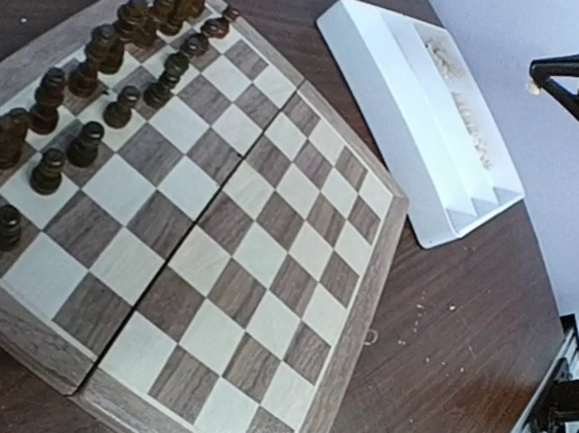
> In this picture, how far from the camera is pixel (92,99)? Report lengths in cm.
23.0 cm
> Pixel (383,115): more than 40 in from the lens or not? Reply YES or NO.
NO
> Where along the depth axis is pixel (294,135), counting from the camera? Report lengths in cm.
32.4 cm
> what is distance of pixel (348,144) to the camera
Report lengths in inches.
14.3 in
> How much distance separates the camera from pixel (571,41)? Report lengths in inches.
25.3 in
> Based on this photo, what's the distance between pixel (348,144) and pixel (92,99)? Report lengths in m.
0.207 m
